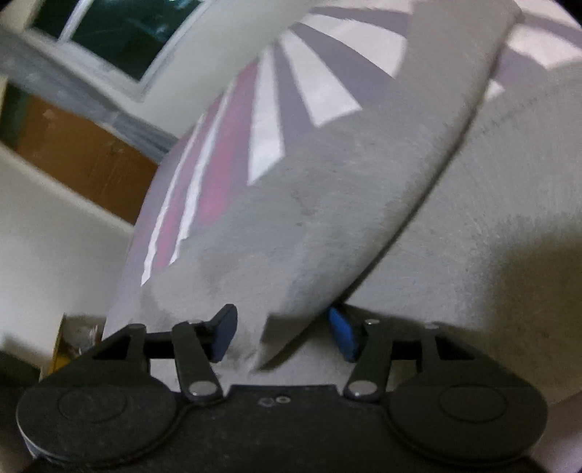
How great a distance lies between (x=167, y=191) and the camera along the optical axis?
2.533 feet

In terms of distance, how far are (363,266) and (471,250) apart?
2.39 inches

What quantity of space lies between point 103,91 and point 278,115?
1.871m

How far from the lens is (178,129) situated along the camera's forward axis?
1.747 meters

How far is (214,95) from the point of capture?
62.88 inches

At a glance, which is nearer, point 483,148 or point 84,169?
point 483,148

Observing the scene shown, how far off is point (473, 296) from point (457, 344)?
48 millimetres

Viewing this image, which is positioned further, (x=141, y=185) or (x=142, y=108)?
(x=141, y=185)

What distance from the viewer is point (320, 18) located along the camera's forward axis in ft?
2.008

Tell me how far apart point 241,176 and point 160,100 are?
1718mm

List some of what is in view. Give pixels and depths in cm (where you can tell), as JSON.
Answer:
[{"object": "pants", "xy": [327, 189]}, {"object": "orange-brown cabinet", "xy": [84, 156], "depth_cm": 170.7}]

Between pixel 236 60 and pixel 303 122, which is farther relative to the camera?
pixel 236 60

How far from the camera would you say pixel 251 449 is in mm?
39

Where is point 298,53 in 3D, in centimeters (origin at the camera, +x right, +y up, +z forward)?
(2.9, 46.3, 52.4)

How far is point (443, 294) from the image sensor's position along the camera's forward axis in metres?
0.116

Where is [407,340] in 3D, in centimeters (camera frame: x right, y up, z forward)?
(4.2, -3.2, 8.3)

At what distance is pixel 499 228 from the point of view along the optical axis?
0.357 feet

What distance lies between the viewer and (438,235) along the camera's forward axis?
0.440ft
